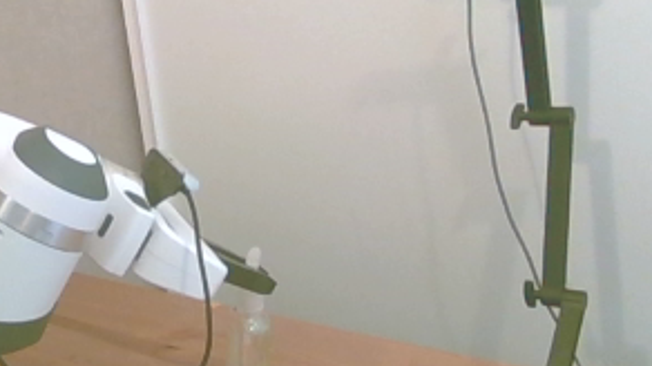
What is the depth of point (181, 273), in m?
0.76
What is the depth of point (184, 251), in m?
0.76
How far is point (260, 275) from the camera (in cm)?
88.4
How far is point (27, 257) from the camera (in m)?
0.68
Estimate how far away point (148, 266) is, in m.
0.76
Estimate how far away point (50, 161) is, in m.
0.68
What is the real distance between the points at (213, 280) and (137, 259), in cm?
6.8
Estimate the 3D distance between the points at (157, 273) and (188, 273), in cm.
2.7
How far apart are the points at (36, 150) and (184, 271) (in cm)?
17.1
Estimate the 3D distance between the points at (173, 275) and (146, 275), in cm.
2.3
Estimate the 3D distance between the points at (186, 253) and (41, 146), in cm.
16.1
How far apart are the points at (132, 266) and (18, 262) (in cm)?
12.2
